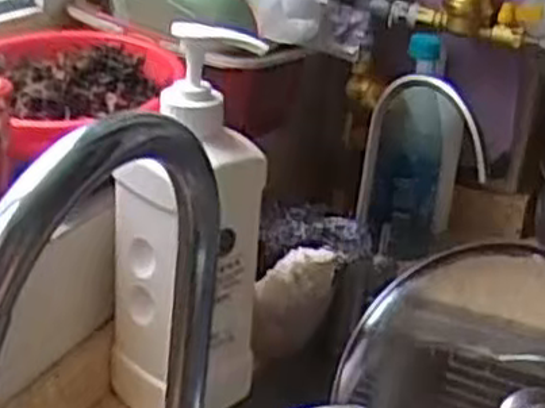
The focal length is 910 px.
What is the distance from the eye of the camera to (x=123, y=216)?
651 millimetres

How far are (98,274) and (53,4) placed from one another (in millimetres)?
336

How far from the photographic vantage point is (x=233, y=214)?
63.8 centimetres

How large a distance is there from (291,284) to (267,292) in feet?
0.065

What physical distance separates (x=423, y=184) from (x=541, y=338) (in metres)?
0.194

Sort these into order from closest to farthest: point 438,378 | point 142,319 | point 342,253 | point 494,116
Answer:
point 142,319 → point 342,253 → point 438,378 → point 494,116

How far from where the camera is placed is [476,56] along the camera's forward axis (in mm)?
900

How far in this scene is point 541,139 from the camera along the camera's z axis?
0.968 m

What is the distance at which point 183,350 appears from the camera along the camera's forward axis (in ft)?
1.881

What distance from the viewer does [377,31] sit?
938mm

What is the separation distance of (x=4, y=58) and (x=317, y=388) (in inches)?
15.79

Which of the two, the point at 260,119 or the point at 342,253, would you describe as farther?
the point at 260,119

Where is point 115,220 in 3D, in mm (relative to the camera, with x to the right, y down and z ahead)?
(-107, 11, 660)

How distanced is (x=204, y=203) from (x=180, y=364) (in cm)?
12.8

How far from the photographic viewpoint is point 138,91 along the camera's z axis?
29.18 inches

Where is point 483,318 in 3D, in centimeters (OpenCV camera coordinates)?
(20.2, 11.0, 86.4)

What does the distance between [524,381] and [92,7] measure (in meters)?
0.531

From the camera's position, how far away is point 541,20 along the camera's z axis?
87.5cm

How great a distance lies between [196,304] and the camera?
0.554m

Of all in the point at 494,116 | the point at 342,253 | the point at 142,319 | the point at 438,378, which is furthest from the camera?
the point at 494,116

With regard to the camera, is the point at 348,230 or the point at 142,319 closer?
the point at 142,319

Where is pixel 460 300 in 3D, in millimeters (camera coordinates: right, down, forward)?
(186, 96, 892)
